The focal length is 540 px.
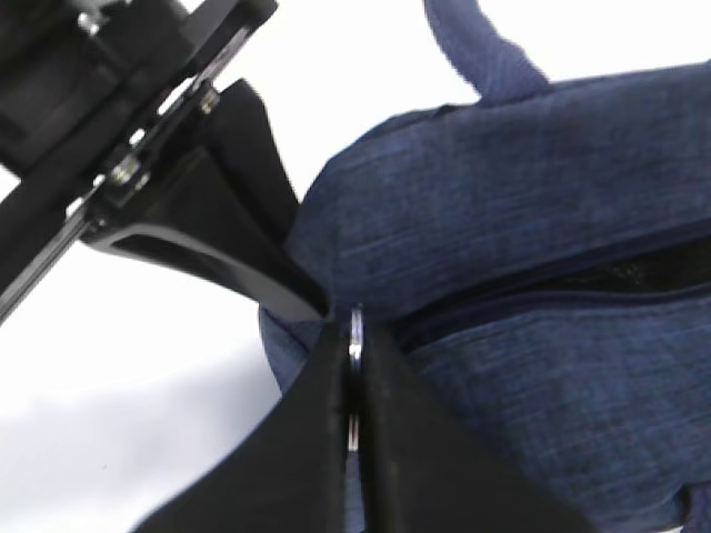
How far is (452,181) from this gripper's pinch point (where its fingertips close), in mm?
60

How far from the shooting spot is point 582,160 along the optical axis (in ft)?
0.510

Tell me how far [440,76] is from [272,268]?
30.2 cm

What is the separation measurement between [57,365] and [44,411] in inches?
0.91

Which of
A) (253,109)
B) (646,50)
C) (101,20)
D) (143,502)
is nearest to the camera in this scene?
(101,20)

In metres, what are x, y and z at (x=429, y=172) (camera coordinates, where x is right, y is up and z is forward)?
(0.020, 0.021, 0.152)

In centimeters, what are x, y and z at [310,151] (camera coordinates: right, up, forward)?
(-3.2, 6.4, 36.7)

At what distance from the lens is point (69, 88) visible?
0.413 feet

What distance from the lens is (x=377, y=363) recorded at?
97 millimetres

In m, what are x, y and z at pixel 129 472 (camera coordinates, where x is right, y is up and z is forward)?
(-0.113, -0.112, 0.271)

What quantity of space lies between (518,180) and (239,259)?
82mm

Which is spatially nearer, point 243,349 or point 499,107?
point 499,107

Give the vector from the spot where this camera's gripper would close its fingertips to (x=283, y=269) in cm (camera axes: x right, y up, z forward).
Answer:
(-2.1, 1.9, 4.2)

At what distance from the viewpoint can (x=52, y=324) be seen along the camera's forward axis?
29.5 centimetres

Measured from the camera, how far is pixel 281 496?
0.201 feet

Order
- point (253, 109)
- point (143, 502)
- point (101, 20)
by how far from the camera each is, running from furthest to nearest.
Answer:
point (143, 502), point (253, 109), point (101, 20)

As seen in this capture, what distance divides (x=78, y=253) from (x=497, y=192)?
255 mm

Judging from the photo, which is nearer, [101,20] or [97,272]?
[101,20]

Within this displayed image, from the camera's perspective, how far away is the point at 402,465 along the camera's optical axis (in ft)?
0.225

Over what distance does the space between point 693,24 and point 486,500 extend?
0.572 meters

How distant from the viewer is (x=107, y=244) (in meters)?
0.159

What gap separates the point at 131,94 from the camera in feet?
0.434

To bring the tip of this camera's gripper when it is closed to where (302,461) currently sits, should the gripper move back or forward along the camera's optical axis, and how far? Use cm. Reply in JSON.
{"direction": "back", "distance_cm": 5.1}

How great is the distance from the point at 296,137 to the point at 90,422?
20.9 cm

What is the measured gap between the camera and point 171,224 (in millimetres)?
143

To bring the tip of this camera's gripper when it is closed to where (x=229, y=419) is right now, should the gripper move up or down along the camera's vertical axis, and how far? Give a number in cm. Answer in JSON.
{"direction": "down", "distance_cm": 6.6}

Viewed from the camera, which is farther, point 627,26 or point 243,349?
point 627,26
